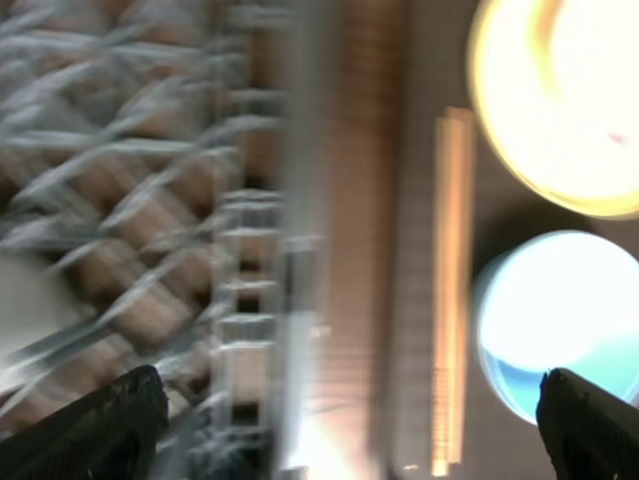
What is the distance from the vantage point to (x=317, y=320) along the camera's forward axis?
27.8cm

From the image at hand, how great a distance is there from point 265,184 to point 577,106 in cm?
22.6

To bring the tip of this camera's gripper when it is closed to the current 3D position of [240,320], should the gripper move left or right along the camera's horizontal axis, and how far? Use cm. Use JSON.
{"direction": "left", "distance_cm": 5.3}

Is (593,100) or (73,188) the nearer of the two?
(73,188)

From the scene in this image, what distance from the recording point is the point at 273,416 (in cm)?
26.6

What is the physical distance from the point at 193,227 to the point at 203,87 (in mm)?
85

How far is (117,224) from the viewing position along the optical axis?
262 millimetres

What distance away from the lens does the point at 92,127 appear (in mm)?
258

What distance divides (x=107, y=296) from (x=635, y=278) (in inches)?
13.18

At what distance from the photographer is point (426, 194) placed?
28.6cm

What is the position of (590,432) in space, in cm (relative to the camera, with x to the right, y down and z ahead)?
(4.9, 3.5, 7.4)

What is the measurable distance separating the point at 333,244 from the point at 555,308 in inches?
6.44

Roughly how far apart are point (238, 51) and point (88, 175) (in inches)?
4.57

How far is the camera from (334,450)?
27.9 centimetres

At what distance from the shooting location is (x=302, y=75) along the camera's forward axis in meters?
0.278

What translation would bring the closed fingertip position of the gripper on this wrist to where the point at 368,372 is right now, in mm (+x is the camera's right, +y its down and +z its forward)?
(27, 53, 186)

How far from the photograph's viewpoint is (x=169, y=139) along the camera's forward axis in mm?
264

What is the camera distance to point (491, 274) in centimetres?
29.1

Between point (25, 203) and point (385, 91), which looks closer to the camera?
point (25, 203)

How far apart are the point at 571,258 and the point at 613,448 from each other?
24.9 cm

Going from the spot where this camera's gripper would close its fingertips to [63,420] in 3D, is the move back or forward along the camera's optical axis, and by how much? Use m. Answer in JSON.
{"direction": "back", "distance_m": 0.023}

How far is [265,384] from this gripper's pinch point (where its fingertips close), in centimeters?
18.5

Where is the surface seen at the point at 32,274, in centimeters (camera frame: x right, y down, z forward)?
(-15.9, 1.9, 24.9)

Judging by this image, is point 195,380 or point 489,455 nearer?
point 195,380

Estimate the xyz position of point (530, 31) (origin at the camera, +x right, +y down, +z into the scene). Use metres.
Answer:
(0.146, -0.144, 0.288)
